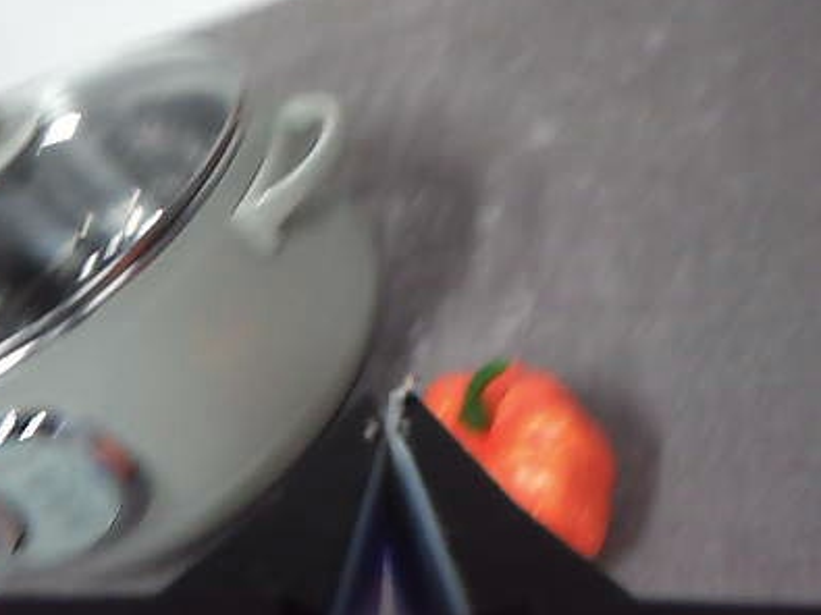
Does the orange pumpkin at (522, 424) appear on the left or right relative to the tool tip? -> right
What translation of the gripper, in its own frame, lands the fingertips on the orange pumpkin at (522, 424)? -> right: 0.045 m, down: 0.100 m, forward: 0.153 m
